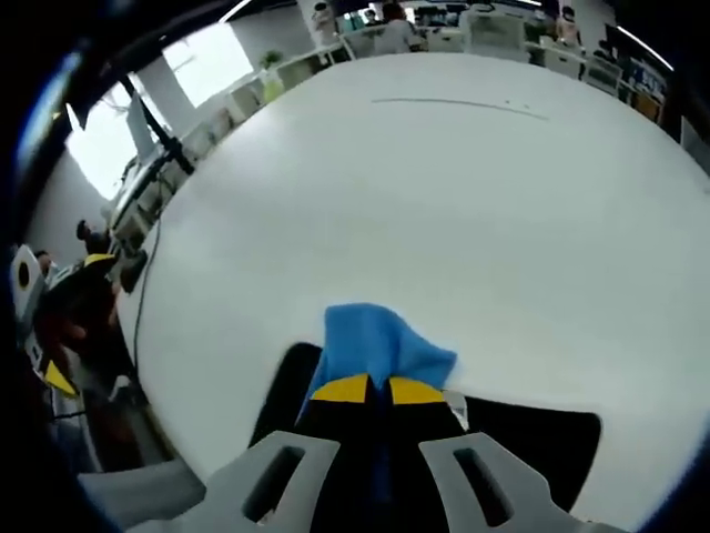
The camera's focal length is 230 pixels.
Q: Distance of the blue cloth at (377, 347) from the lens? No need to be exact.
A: 11 cm
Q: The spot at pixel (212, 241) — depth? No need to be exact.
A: 25 cm
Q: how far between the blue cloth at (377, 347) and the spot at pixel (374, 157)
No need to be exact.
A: 21 cm
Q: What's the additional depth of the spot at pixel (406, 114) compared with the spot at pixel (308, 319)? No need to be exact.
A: 12 cm
